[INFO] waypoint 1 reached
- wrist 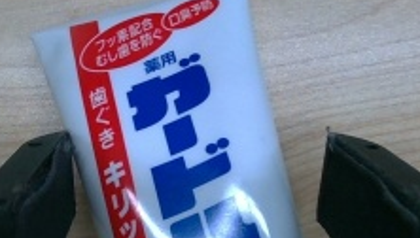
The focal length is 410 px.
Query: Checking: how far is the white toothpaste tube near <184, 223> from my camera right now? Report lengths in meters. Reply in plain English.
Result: Estimated at 0.084 m.
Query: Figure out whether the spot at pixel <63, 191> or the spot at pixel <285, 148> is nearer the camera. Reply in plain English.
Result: I'd say the spot at pixel <63, 191>.
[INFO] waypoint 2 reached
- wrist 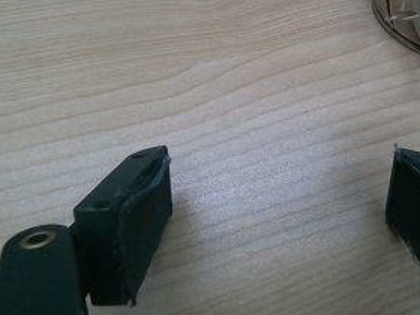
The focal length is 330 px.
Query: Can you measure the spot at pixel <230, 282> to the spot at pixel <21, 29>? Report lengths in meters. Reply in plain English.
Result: ~0.144 m
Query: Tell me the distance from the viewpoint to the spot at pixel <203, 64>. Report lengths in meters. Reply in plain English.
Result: Estimated at 0.136 m.
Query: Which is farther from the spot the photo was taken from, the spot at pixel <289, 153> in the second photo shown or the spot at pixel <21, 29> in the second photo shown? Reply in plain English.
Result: the spot at pixel <21, 29> in the second photo shown
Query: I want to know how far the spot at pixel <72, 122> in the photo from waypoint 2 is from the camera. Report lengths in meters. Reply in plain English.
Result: The spot at pixel <72, 122> in the photo from waypoint 2 sits about 0.128 m away.
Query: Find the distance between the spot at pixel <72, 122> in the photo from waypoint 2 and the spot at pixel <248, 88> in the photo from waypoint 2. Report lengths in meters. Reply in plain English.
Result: Just about 0.068 m.
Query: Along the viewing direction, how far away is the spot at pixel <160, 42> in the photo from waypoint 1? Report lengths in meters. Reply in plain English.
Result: 0.102 m or so.
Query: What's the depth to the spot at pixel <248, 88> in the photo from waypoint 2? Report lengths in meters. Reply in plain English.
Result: 0.128 m.
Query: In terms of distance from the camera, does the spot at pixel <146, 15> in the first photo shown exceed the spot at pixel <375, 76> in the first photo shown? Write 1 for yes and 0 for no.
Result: 0
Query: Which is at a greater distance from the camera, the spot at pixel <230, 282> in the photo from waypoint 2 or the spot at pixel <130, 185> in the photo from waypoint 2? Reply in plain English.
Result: The spot at pixel <230, 282> in the photo from waypoint 2.
